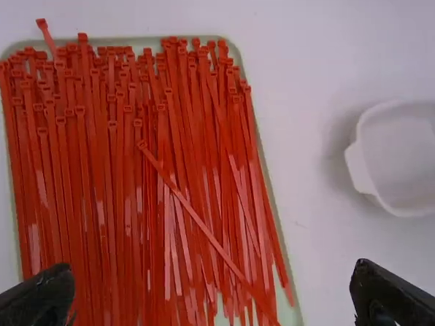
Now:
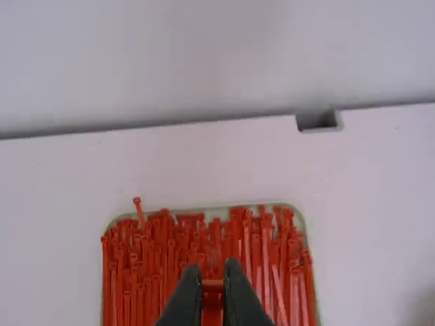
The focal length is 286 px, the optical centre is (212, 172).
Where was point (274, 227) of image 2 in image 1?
[210, 61]
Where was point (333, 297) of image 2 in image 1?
[270, 126]
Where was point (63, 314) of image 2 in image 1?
out of view
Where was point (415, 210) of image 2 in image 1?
[333, 51]
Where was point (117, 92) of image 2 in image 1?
out of view
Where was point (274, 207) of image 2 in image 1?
[209, 42]
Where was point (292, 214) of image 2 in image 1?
[227, 47]
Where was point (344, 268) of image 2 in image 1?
[278, 100]
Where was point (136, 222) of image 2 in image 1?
[44, 53]
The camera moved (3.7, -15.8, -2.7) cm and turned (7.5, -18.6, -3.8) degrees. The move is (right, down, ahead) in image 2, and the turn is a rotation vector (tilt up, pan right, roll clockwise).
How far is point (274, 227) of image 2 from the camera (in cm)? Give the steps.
In image 1: (210, 61)
Lens distortion: small
With the camera's turn undone = (210, 61) rotated by (-7.5, 18.6, 3.8) degrees = (311, 101)
Disparity in y = 101 - 227 = -126 px
Pixels from centre = 101 - 172 = -71 px
Depth = (focal length · move down - pixels from centre · move ahead) / disparity = (286 · (-15.8) - (-71) · (-2.7)) / (-126) = (-4518.8 - 191.7) / (-126) = -4710.5 / (-126) = 37.4 cm
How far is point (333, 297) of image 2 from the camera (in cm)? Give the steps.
In image 1: (270, 126)
Lens distortion: small
With the camera's turn undone = (270, 126) rotated by (-7.5, 18.6, 3.8) degrees = (378, 168)
Disparity in y = 168 - 297 = -129 px
Pixels from centre = 168 - 172 = -4 px
Depth = (focal length · move down - pixels from centre · move ahead) / disparity = (286 · (-15.8) - (-4) · (-2.7)) / (-129) = (-4518.8 - 10.8) / (-129) = -4529.6 / (-129) = 35.1 cm
